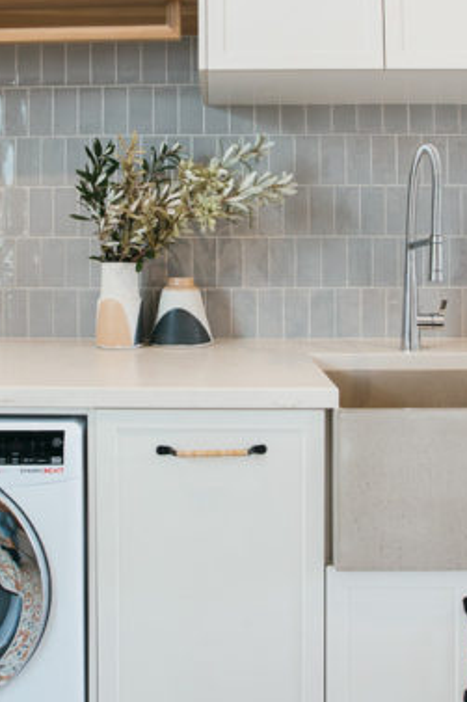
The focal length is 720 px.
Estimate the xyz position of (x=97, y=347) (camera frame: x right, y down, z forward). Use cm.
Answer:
(-37, -2, 195)

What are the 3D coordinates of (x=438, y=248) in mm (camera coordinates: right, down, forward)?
(495, -252, 1729)

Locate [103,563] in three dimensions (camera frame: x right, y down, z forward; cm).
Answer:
(-26, 41, 149)

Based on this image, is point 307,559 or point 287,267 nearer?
point 307,559

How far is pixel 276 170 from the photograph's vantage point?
2.07 m

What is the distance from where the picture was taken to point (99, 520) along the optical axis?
58.4 inches

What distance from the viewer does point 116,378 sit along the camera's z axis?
1526mm

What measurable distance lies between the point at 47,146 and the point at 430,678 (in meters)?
1.66

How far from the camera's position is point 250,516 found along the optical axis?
1.48 metres

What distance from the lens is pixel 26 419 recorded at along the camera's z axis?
58.1 inches

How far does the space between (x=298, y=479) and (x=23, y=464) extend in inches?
21.4

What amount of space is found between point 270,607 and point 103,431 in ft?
1.58

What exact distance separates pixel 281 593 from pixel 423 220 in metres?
1.13

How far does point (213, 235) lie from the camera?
2.10 metres

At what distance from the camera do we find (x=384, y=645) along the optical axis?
4.97ft

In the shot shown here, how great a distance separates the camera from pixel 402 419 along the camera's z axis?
1.42m

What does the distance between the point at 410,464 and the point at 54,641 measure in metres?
0.78

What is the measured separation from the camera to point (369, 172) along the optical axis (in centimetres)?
207

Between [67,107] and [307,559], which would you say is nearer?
[307,559]

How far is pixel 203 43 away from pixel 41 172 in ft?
2.37
